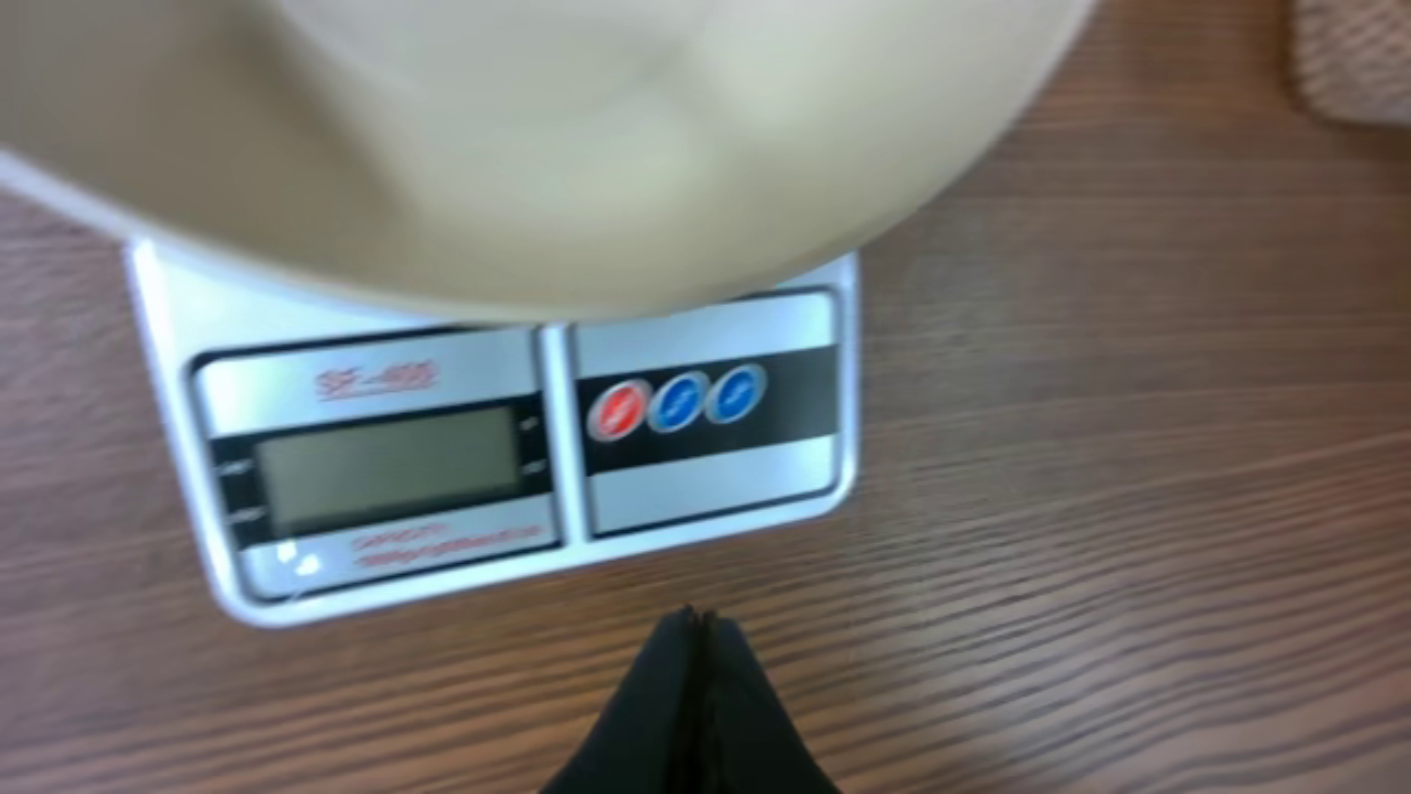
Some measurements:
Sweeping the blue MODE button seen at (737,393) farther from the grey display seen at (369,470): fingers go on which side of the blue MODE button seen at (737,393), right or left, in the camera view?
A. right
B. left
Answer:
B
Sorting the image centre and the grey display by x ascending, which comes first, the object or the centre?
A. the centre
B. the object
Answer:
B
